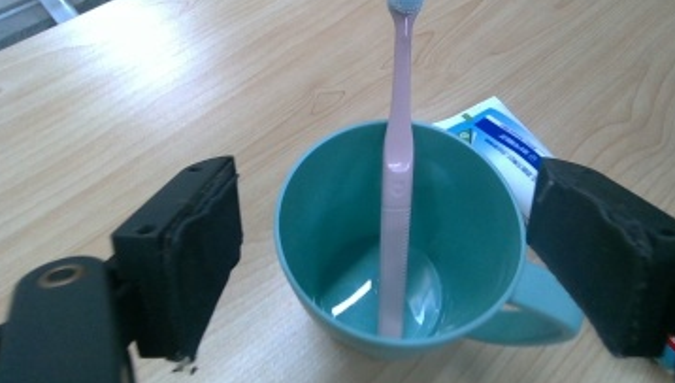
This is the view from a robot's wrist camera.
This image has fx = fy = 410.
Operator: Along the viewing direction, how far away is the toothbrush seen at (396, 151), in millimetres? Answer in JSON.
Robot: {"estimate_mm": 159}
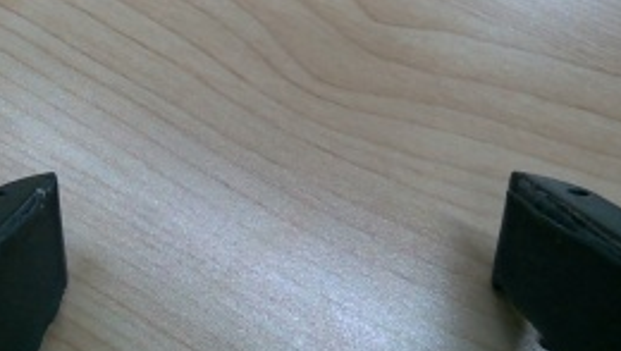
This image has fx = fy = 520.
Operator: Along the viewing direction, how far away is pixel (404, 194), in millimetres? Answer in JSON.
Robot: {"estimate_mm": 115}
